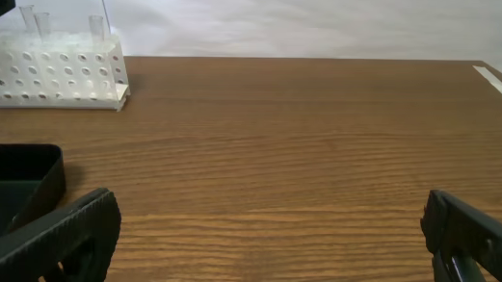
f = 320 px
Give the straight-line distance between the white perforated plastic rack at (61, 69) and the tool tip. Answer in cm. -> I'd put it at 42.6 centimeters.
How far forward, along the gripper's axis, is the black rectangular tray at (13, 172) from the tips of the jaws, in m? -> 0.176 meters forward.
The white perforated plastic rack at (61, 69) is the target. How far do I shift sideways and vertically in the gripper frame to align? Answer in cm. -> Move the gripper 28.1 centimeters left and 7.3 centimeters down.
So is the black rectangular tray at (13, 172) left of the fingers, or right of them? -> For the black rectangular tray at (13, 172), it's left.
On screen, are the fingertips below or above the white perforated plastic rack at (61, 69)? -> The fingertips appear below the white perforated plastic rack at (61, 69) in the picture.
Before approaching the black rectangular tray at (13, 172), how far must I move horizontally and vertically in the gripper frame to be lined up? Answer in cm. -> To line the gripper up with the black rectangular tray at (13, 172) in its own frame, it should move 26.8 centimeters left and 13.5 centimeters down.
